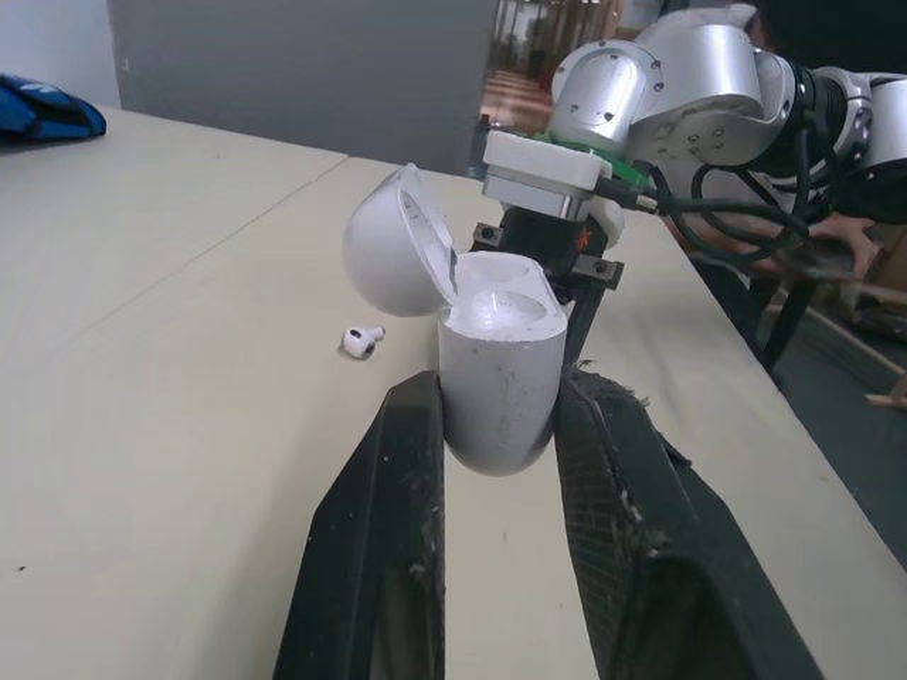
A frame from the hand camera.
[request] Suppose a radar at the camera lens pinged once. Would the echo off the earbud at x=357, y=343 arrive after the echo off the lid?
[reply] Yes
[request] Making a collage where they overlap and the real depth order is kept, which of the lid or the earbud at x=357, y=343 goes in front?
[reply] The lid
